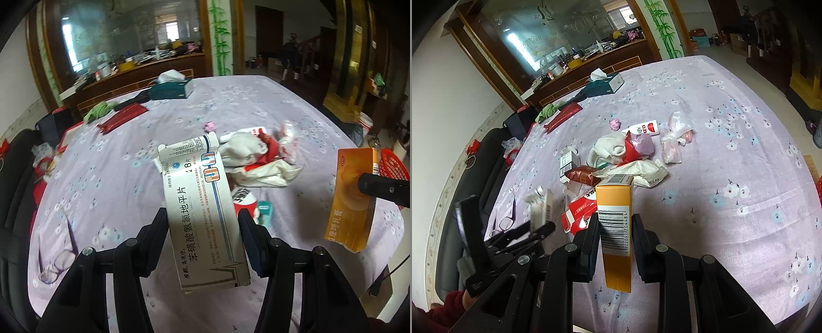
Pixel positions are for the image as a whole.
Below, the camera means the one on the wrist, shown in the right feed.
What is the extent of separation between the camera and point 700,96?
1.053 feet

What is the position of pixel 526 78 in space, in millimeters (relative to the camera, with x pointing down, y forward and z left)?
(-998, 1188, 892)

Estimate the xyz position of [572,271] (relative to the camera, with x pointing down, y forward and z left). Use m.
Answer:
(0.047, 0.065, 0.020)

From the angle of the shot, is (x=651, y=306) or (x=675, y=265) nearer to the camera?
(x=675, y=265)

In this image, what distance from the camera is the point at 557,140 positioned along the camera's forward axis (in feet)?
1.613

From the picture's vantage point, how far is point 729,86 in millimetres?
295

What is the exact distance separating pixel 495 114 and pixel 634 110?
1781 mm

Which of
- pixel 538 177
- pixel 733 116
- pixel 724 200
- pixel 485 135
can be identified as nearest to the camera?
pixel 724 200

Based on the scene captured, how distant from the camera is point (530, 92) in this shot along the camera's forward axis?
111.7 centimetres

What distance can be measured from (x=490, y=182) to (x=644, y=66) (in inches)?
55.87

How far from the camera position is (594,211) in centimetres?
22.6

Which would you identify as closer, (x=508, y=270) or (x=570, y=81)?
(x=508, y=270)

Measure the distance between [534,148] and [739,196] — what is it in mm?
635

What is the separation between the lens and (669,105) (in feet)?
1.151

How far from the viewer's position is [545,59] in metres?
1.051

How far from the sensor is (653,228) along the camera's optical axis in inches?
8.22

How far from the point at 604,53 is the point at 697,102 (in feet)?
2.904
